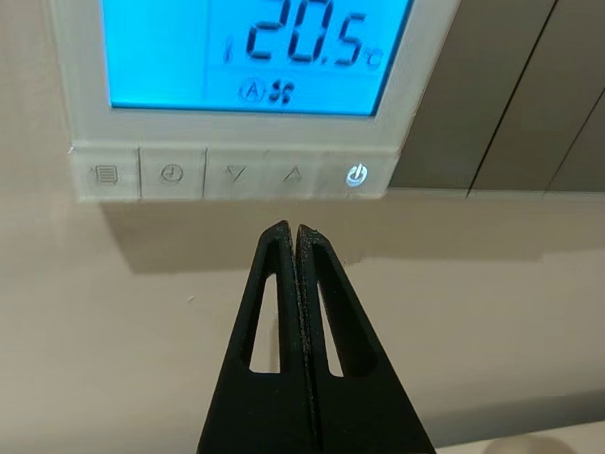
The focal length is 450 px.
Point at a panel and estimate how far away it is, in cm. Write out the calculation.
Position in the image: (243, 132)
Endpoints: (65, 99), (420, 99)
Span in the image = 420 - 65 = 355 px
Physical span ~ 8.4 cm
Distance = focal length * physical span / span in the image = 450 * 8.4 / 355 = 10.6 cm
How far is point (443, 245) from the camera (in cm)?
17.8
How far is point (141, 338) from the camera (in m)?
0.179
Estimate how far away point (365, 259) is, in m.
0.174
